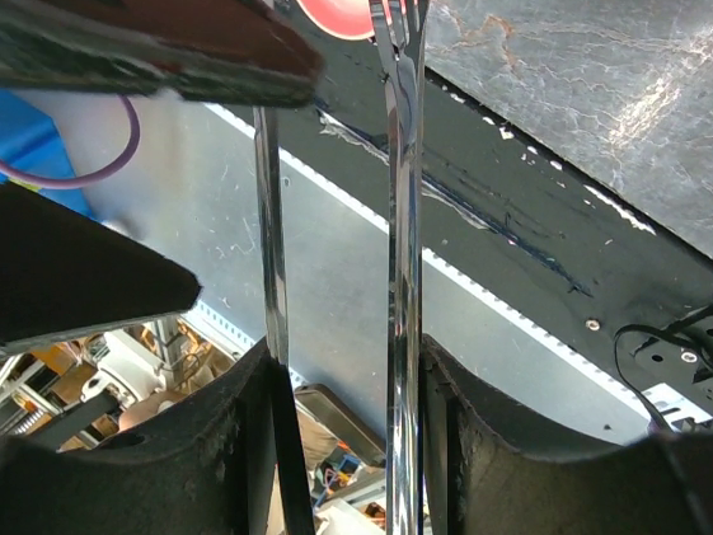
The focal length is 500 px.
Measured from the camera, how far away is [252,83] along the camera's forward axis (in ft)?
0.267

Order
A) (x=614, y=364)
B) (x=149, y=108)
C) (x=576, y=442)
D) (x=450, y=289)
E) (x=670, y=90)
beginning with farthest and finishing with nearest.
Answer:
(x=149, y=108), (x=450, y=289), (x=614, y=364), (x=670, y=90), (x=576, y=442)

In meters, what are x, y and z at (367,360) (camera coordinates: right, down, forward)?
(0.012, 0.098, 0.523)

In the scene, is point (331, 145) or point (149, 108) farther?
point (149, 108)

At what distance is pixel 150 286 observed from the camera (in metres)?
0.146

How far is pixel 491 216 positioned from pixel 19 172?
32.0 cm

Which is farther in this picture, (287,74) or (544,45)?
(544,45)

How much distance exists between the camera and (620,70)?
22.4cm

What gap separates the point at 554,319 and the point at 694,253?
0.100 metres

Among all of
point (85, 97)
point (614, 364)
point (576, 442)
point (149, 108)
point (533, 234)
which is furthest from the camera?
point (85, 97)

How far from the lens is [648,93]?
0.224 m

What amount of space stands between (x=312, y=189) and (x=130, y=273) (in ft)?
0.837

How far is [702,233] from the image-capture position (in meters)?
0.252

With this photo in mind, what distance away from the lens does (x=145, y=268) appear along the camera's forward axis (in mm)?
148

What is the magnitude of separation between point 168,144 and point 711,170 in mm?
411

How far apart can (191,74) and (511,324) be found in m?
0.333

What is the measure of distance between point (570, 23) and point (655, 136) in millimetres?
66

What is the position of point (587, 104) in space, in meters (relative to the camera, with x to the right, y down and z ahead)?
(0.111, -0.078, 0.241)

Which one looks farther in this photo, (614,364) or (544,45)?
(614,364)

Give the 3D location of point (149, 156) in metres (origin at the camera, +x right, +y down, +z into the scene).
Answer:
(-0.205, -0.109, 0.492)

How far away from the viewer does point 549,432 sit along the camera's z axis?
0.074 meters

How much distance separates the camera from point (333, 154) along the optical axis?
350 millimetres

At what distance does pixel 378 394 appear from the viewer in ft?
1.841
